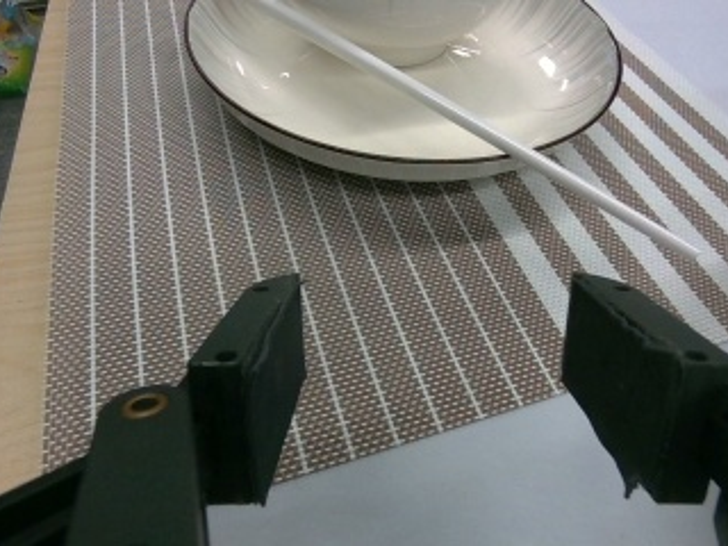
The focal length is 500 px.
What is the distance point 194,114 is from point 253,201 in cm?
6.1

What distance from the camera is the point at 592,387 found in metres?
0.090

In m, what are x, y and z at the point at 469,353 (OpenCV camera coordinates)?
(0.033, 0.025, 0.153)

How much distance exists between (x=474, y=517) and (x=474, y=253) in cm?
8.8

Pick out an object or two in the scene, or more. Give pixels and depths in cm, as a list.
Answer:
- saucer-like plate (528, 87): 22.6 cm
- striped placemat (392, 283): 16.8 cm

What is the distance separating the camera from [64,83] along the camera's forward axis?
23.4 centimetres

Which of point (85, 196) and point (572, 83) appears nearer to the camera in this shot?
point (85, 196)

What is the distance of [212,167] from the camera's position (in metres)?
0.200

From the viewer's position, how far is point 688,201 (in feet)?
0.648

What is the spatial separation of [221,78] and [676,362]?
0.622 feet

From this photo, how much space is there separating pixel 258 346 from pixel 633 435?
2.42 inches

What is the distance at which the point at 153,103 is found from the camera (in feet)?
0.737

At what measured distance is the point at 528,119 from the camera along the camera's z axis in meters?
0.211

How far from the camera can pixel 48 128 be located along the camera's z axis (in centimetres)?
23.8

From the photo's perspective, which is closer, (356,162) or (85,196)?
(356,162)

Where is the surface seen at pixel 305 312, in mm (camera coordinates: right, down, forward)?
(-18, 13, 161)

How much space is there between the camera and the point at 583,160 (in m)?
0.210

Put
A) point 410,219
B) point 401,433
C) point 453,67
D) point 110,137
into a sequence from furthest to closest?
point 453,67
point 110,137
point 410,219
point 401,433
